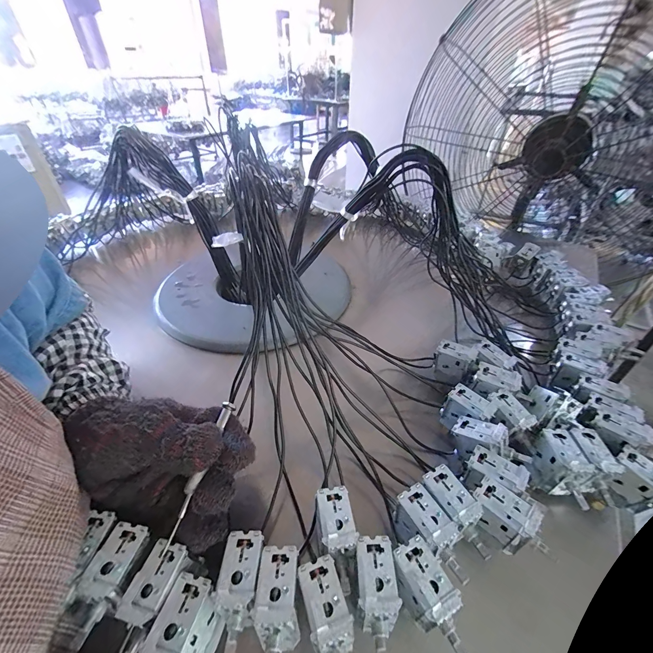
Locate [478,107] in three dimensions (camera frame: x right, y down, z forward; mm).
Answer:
(406, -586, 831)

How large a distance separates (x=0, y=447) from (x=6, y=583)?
0.062 meters

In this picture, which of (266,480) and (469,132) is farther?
(469,132)

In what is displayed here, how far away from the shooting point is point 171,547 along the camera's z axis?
19.4 cm

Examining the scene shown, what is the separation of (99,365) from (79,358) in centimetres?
2.2

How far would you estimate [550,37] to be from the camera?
735 millimetres

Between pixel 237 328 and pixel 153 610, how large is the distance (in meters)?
0.299

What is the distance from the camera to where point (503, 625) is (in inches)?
18.99

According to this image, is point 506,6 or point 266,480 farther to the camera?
point 506,6

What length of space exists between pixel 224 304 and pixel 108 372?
0.207 meters

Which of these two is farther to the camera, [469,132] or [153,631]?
[469,132]

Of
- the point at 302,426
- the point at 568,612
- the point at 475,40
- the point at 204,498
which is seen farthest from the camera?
the point at 475,40

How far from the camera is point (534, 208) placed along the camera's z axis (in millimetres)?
2168

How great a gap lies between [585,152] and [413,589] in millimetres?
991

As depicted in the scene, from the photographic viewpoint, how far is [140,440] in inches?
8.27

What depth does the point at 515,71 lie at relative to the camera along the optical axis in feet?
2.723

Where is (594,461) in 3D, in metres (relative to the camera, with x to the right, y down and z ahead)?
(0.210, 0.106, 0.243)

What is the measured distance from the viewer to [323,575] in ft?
0.608

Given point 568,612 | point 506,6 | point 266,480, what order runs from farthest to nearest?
point 506,6 > point 568,612 > point 266,480

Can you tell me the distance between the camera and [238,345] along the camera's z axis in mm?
408

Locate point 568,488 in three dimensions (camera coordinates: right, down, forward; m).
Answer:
(0.190, 0.128, 0.244)

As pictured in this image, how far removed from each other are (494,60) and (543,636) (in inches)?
46.36

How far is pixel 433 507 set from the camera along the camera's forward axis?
0.214 m
